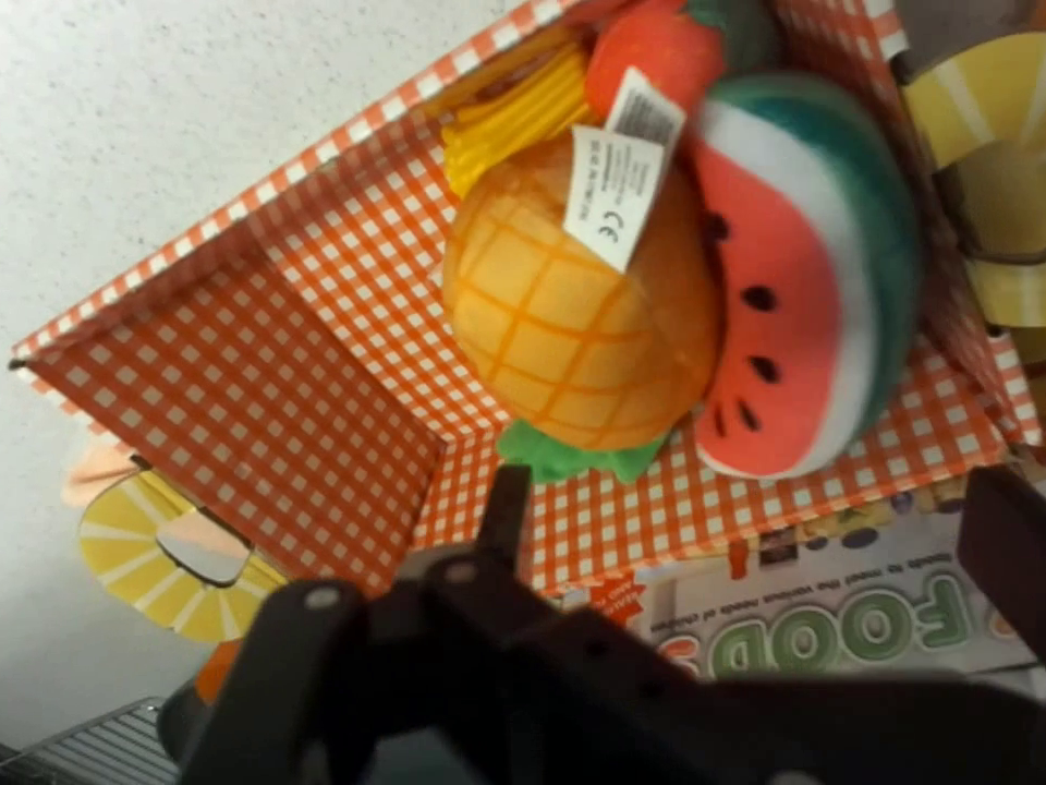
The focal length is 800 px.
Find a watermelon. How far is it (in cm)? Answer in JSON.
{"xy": [807, 200], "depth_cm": 18.9}
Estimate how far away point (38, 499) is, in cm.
46.5
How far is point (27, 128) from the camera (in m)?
0.310
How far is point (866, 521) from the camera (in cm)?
25.9
